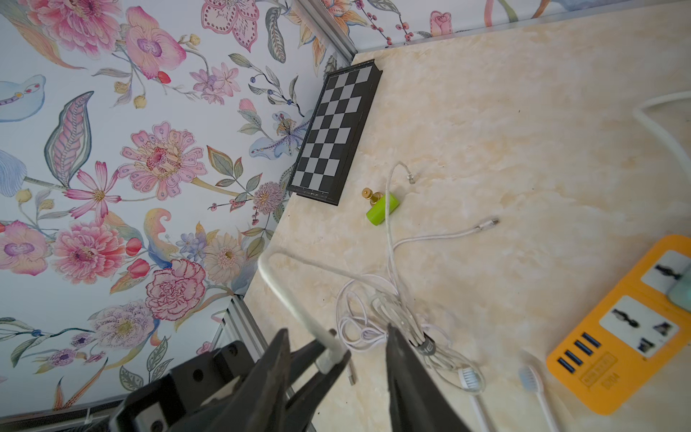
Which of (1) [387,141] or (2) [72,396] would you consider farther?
(2) [72,396]

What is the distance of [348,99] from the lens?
0.559 m

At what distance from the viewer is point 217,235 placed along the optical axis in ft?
2.060

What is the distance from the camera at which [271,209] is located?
2.320 feet

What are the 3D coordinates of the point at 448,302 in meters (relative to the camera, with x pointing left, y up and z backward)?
(-0.154, -0.123, -0.334)

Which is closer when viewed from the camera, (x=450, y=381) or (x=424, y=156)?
(x=450, y=381)

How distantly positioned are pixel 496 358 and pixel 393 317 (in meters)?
0.137

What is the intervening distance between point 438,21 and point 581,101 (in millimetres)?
303

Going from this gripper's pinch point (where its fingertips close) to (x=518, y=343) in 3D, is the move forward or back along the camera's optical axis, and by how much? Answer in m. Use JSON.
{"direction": "forward", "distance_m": 0.181}

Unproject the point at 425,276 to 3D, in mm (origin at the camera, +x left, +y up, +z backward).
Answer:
(-133, -98, -366)

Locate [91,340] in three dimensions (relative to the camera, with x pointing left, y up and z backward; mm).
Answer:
(531, -268, -520)

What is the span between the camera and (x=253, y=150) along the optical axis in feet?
2.051

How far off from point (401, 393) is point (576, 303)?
0.305 meters

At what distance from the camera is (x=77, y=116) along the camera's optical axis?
412 mm

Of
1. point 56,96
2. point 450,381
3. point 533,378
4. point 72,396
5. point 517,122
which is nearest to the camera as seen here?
point 533,378

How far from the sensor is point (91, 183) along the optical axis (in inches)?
17.65

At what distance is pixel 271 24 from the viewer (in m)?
0.569

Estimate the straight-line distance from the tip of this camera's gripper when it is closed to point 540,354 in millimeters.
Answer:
294

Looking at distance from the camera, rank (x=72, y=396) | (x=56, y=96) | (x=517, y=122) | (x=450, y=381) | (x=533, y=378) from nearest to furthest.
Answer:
(x=533, y=378), (x=450, y=381), (x=517, y=122), (x=56, y=96), (x=72, y=396)

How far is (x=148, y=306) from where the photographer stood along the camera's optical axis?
0.571 m

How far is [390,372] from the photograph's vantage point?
8.2 centimetres

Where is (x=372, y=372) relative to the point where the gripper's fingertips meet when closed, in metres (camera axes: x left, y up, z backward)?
(-0.054, -0.190, -0.281)

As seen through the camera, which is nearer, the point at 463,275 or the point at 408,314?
the point at 463,275

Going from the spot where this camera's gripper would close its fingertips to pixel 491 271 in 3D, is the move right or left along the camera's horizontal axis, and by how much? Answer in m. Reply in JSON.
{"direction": "right", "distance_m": 0.199}

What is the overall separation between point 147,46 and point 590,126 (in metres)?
0.698

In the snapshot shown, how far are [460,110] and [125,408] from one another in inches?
19.27

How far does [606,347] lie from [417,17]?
562 mm
